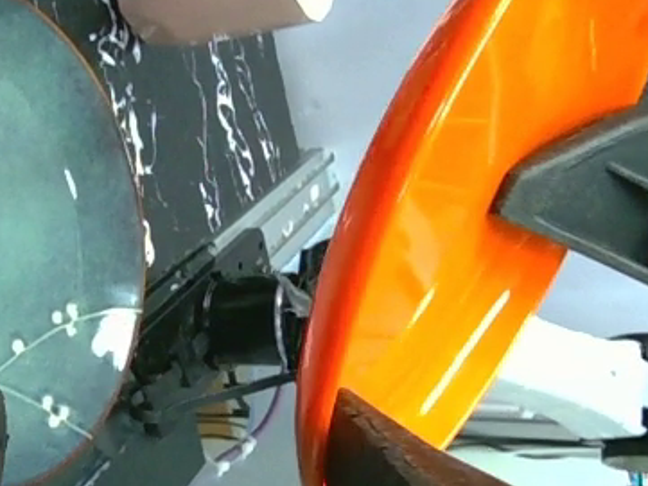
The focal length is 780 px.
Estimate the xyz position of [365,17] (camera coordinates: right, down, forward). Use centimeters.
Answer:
(3.2, -19.4, 70.6)

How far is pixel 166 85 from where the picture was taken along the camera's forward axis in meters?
0.508

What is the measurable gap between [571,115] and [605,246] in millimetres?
40

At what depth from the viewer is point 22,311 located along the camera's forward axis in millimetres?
335

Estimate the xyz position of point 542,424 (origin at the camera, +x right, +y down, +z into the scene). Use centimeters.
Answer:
(20.7, 17.6, 78.7)

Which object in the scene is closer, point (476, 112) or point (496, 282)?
point (476, 112)

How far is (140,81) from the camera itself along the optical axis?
479 mm

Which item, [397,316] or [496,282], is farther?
[496,282]

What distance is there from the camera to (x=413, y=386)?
0.204 metres

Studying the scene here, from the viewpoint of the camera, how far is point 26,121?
1.130ft

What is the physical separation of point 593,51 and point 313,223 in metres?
0.531

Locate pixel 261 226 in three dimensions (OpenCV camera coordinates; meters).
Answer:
(-0.052, -0.012, 0.627)

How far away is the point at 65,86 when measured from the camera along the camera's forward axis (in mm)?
359

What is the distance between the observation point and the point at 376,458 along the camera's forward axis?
114mm

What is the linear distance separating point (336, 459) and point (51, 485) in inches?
11.27

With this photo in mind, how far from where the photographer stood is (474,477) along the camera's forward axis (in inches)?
3.94

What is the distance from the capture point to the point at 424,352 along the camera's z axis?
0.203 m

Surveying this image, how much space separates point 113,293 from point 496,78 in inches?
10.15

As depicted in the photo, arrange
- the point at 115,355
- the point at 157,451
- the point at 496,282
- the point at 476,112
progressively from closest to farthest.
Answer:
the point at 476,112, the point at 496,282, the point at 115,355, the point at 157,451

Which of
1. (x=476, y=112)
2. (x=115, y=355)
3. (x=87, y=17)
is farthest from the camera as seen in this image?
(x=87, y=17)

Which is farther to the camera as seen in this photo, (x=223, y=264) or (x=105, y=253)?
(x=223, y=264)

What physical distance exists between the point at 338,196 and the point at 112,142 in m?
0.420

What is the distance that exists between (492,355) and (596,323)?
21.83 inches
